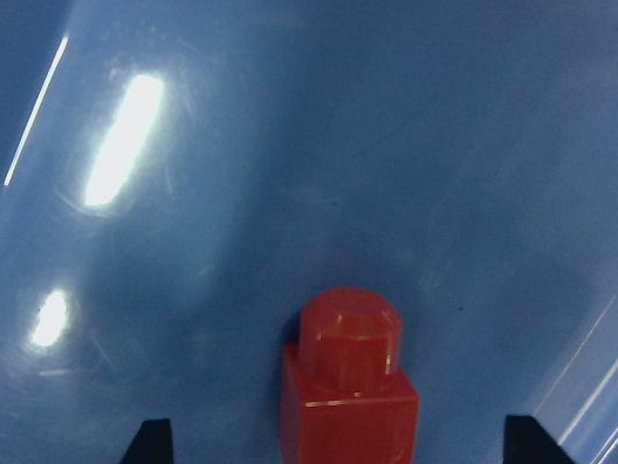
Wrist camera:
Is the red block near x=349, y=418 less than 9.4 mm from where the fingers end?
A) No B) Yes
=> A) No
